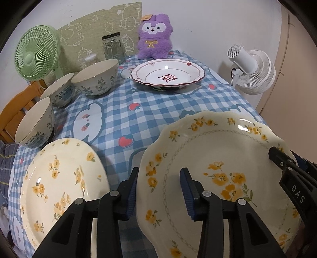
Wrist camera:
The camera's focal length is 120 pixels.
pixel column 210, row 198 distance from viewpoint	2.8 inches
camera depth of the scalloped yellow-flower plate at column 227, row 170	5.2 inches
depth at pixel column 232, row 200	4.2 inches
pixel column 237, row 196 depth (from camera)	4.3 inches
